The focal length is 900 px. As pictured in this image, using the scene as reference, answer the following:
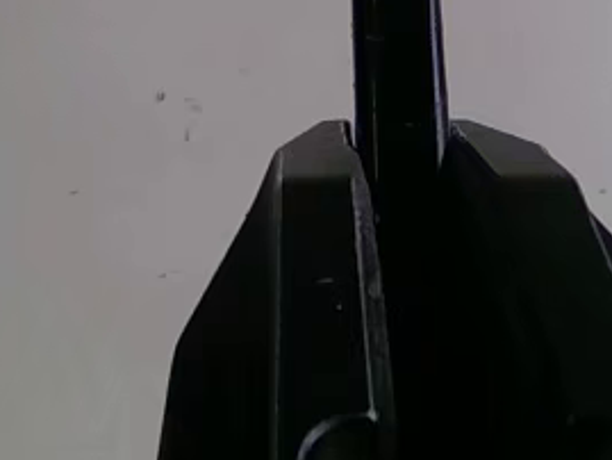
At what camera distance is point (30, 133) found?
18.8 cm

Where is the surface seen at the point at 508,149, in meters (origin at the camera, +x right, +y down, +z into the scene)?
(0.020, -0.008, 0.089)

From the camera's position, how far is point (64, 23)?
19.7cm

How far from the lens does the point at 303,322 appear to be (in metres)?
0.064

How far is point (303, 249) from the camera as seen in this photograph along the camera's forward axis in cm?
7.0

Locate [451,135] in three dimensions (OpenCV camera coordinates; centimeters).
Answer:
(1.5, -1.0, 9.3)

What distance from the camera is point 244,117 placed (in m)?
0.201

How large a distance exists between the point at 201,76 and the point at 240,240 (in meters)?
0.132

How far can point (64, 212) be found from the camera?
0.185 meters

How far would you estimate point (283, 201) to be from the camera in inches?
2.98

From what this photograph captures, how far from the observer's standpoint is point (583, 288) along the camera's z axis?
68mm

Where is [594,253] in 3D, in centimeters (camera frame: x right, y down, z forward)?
(2.2, 0.2, 7.1)

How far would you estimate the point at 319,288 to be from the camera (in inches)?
2.62

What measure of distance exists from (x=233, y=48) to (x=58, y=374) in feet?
0.268

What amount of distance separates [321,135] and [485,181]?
0.073 ft

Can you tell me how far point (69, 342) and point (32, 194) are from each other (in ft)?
0.103
